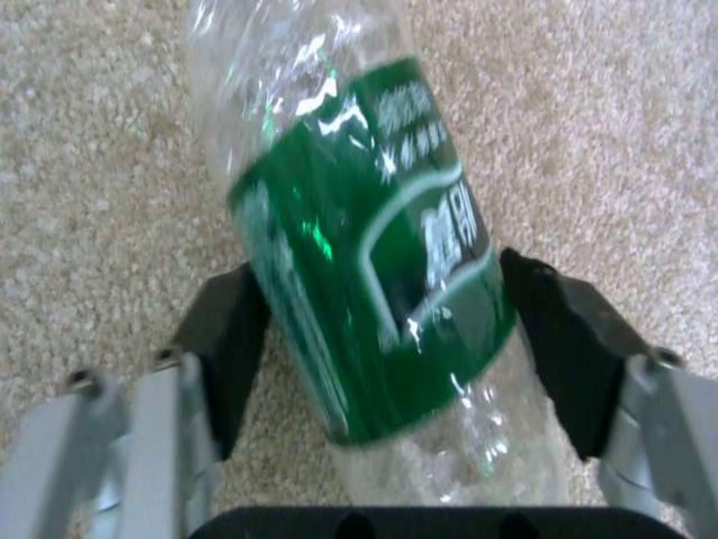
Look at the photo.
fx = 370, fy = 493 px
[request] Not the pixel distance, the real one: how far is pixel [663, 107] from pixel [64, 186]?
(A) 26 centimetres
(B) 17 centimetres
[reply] A
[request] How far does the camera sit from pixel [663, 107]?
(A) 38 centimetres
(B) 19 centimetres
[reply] B
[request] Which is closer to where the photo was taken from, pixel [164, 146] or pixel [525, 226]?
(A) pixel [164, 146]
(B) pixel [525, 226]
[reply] A
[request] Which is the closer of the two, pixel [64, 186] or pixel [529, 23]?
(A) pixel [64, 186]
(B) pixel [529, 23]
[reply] A
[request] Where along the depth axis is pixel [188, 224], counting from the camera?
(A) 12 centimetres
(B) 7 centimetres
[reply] A
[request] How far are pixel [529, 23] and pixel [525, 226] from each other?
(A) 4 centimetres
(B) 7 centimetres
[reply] B
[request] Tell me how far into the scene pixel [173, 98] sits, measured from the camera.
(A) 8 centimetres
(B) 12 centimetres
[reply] B
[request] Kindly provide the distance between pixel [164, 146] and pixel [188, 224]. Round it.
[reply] 2 centimetres.
